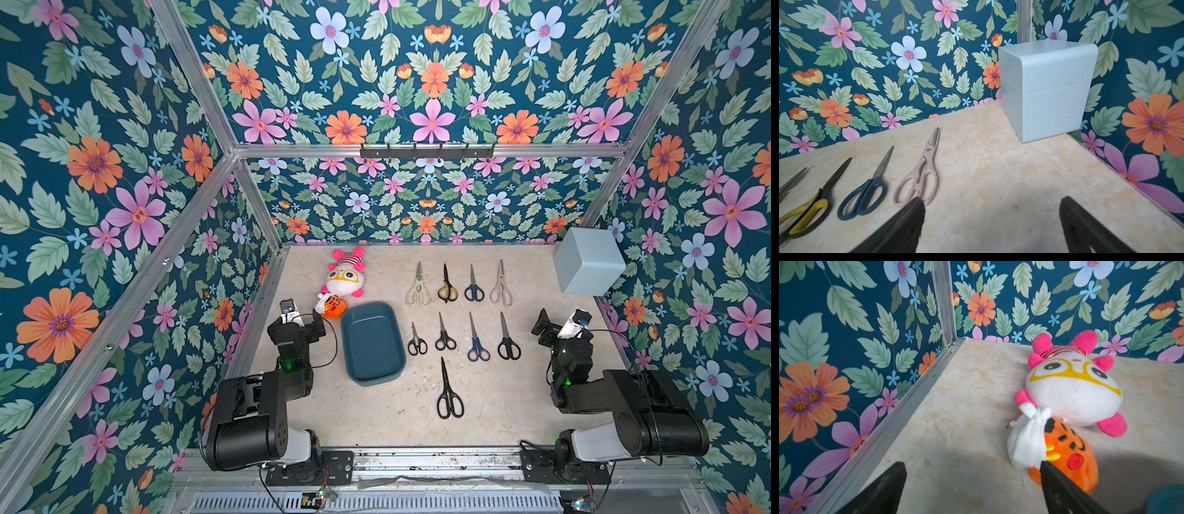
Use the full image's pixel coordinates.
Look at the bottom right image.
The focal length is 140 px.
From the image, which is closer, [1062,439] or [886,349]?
[1062,439]

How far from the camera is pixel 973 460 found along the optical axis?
196 mm

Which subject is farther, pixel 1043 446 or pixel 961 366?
pixel 961 366

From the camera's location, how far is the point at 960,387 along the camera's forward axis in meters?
0.30

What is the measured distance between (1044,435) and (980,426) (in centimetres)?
10.3

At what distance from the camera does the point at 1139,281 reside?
0.29m

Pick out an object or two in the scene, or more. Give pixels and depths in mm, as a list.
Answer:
- plush toy (1073, 392): 179 mm

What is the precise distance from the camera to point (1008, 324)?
1.396ft

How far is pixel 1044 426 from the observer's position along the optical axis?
0.519 ft

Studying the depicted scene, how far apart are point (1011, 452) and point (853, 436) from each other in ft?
0.89

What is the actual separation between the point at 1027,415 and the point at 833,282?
1.034ft

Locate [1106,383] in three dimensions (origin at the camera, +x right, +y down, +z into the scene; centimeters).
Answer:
(16.8, -0.6, 18.0)

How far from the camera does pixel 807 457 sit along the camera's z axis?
20.0 cm

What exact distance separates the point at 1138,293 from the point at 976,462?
0.46 metres

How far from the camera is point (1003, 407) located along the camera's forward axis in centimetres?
25.9

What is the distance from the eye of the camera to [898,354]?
32.3cm

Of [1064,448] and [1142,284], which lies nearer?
[1064,448]

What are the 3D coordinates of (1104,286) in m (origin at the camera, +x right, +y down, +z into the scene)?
(0.288, -0.212, 0.315)
